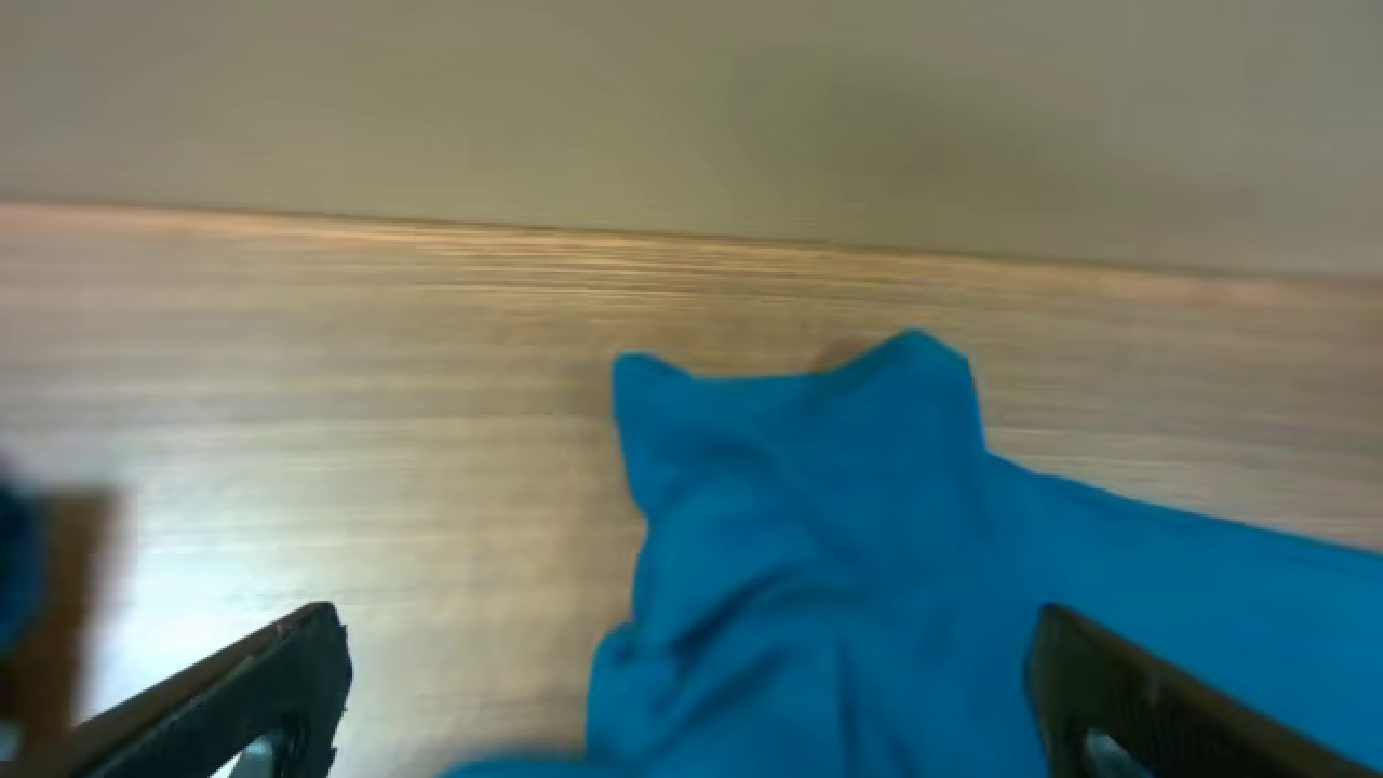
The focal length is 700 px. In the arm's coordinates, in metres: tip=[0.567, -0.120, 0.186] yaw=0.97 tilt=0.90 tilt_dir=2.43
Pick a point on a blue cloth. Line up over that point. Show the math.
Blue cloth: pixel (861, 552)
Spot straight below the gripper: (622, 685)
Offset right in the picture ≈ 0.098 m
Offset up in the picture ≈ 0.054 m
Picture right, in the arm's axes = (cos(yaw), sin(yaw)) = (cos(0.97), sin(0.97)) = (0.565, 0.825)
Picture up, in the arm's axes = (-sin(yaw), cos(yaw)) = (-0.825, 0.565)
Move = offset right · picture right + offset up · picture up = 0.098 · (0.565, 0.825) + 0.054 · (-0.825, 0.565) = (0.011, 0.111) m
Target = tip + move = (0.567, -0.120) + (0.011, 0.111) = (0.578, -0.009) m
Distance to move = √(0.011² + 0.111²) = 0.112 m
Lined up before the move (within 0.02 m)? 0.112 ≥ 0.02, so no
